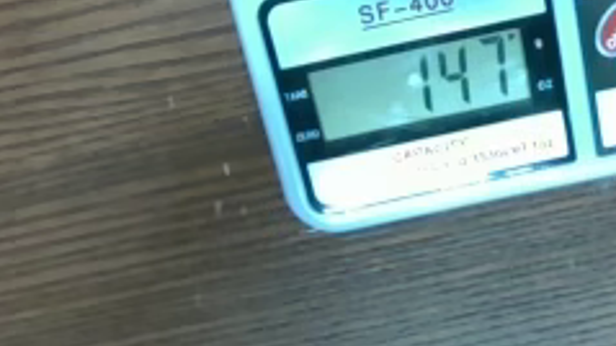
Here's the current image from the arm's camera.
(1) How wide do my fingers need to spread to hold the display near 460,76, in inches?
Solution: I'd put it at 0.7 inches.
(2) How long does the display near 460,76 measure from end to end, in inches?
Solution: Looks like 2.0 inches.
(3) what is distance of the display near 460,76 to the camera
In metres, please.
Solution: I'd say 0.205 metres.
